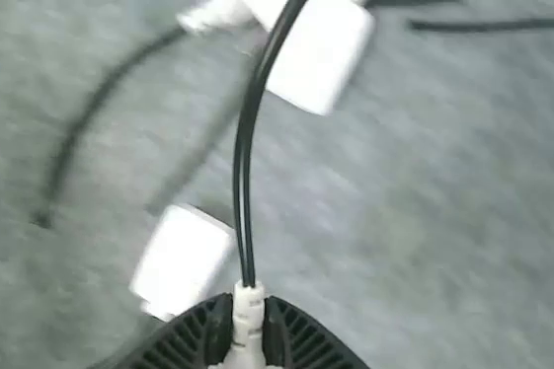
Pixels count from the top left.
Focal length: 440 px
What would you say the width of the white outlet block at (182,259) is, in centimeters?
Close to 3.9 cm.
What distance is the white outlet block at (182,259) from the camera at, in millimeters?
229 mm from the camera.
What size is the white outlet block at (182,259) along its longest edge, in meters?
close to 0.060 m
